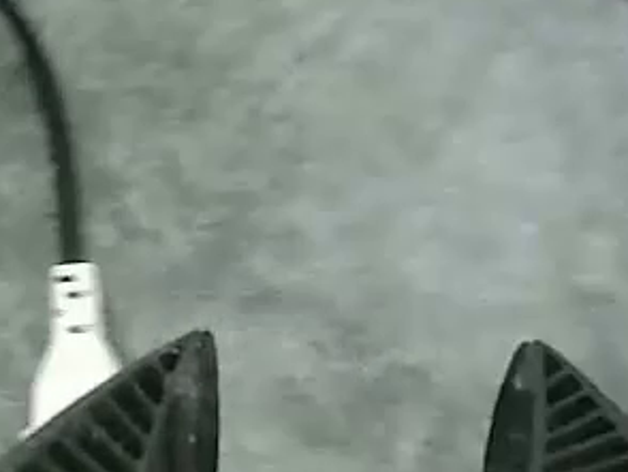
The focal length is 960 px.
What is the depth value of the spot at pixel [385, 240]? Maybe 23 centimeters.
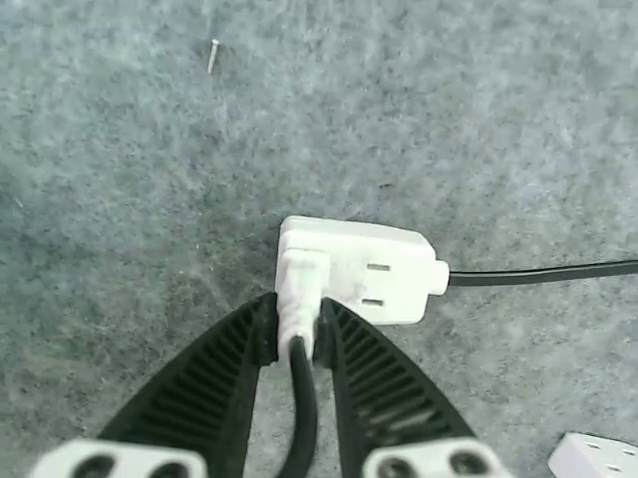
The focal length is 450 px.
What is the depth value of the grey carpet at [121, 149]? Maybe 14 centimeters.
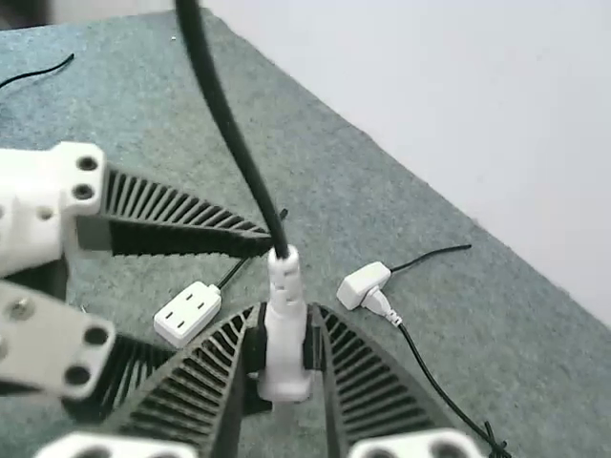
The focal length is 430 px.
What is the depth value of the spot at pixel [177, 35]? Maybe 58 centimeters.
